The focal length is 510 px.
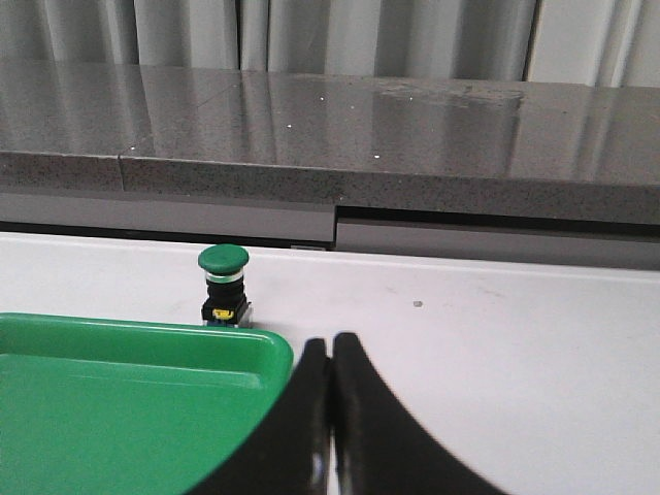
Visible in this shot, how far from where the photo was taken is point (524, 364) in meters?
0.399

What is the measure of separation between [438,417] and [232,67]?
0.895 metres

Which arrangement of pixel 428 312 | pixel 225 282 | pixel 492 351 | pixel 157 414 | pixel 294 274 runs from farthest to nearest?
1. pixel 294 274
2. pixel 428 312
3. pixel 492 351
4. pixel 225 282
5. pixel 157 414

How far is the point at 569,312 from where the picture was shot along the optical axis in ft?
1.523

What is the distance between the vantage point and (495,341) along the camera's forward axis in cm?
42.4

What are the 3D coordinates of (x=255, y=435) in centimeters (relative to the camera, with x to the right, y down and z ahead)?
(-1.1, 2.9, 7.5)

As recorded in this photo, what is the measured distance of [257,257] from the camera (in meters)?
0.541

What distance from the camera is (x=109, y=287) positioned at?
48.2cm

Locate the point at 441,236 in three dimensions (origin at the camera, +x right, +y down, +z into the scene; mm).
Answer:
(124, 1, 547)

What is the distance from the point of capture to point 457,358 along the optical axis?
404 millimetres

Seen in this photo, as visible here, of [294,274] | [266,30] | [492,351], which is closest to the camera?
[492,351]

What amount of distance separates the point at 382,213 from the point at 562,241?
0.623ft

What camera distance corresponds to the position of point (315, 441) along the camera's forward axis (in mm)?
73

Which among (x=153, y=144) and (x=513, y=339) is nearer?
(x=513, y=339)

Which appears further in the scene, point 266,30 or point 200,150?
point 266,30

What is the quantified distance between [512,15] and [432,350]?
0.798 metres

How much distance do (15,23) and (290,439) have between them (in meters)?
1.240

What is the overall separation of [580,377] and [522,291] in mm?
119

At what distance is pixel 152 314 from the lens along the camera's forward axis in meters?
0.444

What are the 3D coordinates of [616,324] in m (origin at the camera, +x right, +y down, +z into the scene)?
(0.255, 0.078, 0.452)

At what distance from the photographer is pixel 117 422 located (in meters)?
0.333

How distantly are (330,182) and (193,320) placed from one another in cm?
19.0

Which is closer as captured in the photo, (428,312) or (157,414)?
(157,414)
